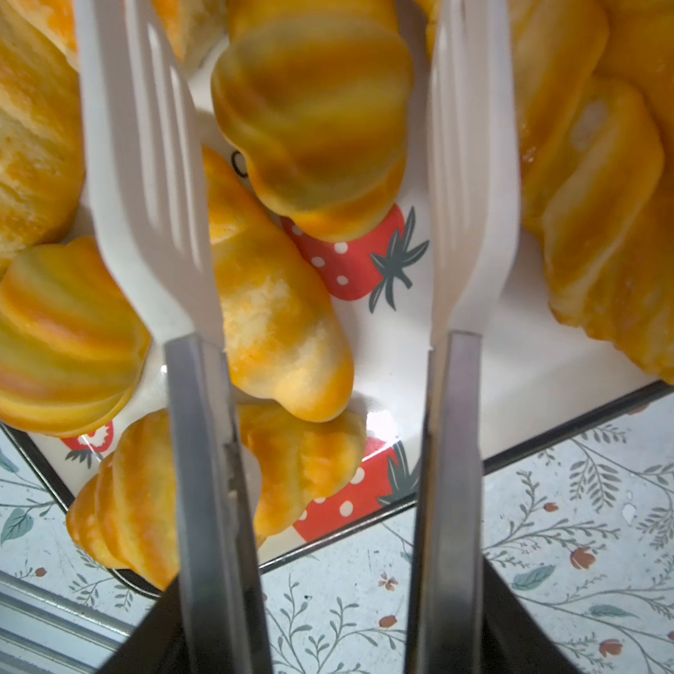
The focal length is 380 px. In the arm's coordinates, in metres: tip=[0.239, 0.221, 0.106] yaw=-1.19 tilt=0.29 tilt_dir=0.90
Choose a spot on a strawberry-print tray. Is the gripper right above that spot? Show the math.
Strawberry-print tray: pixel (561, 382)
Where the gripper would land: (362, 399)
Gap right in the picture ~ 0.088 m
Gap up in the picture ~ 0.012 m
Picture right, in the arm's axes = (cos(yaw), sin(yaw)) = (cos(-1.19), sin(-1.19)) = (0.372, -0.928)
Picture up, in the arm's axes = (-sin(yaw), cos(yaw)) = (0.928, 0.372)
Move = gap right * picture right + gap up * picture up = 0.088 * (0.372, -0.928) + 0.012 * (0.928, 0.372) = (0.044, -0.077) m
Target = tip + move = (0.239, 0.221) + (0.044, -0.077) = (0.283, 0.144) m
Distance to move = sqrt(0.044**2 + (-0.077)**2) = 0.089 m
Lined up (within 0.02 m)? 0.089 >= 0.02, so no
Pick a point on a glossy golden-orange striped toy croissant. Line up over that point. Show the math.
Glossy golden-orange striped toy croissant: pixel (314, 68)
Where the gripper would land: (362, 399)
Gap right in the picture ~ -0.010 m
Gap up in the picture ~ 0.114 m
Picture right, in the arm's axes = (cos(yaw), sin(yaw)) = (cos(-1.19), sin(-1.19)) = (0.372, -0.928)
Picture up, in the arm's axes = (-sin(yaw), cos(yaw)) = (0.928, 0.372)
Move = gap right * picture right + gap up * picture up = -0.010 * (0.372, -0.928) + 0.114 * (0.928, 0.372) = (0.102, 0.052) m
Target = tip + move = (0.239, 0.221) + (0.102, 0.052) = (0.341, 0.273) m
Distance to move = sqrt(0.102**2 + 0.052**2) = 0.114 m
Lined up already (within 0.02 m)? 0.114 >= 0.02, so no
